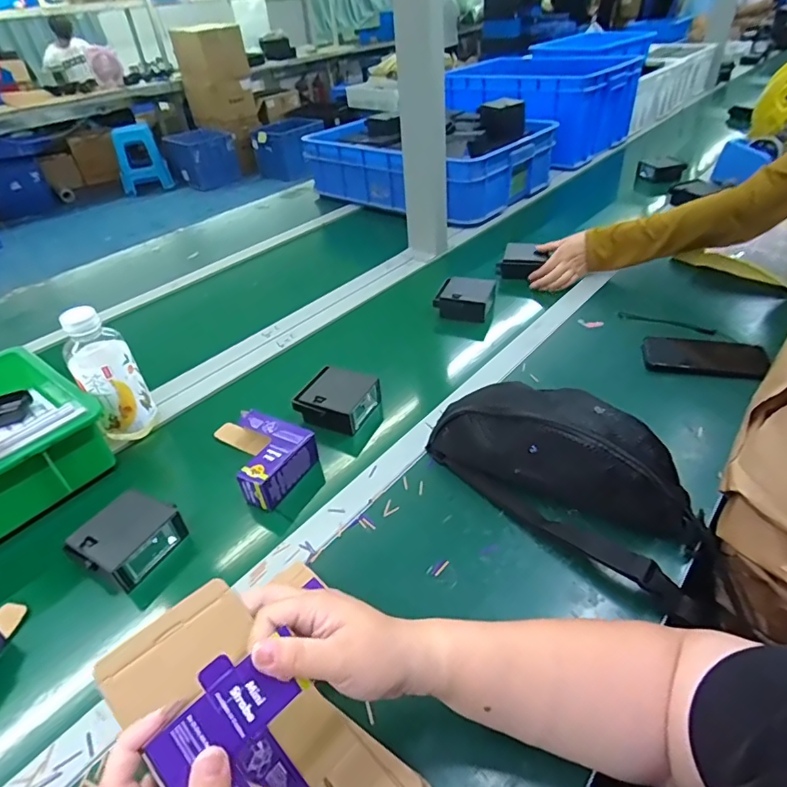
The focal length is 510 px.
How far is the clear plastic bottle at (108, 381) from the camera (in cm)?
66.5
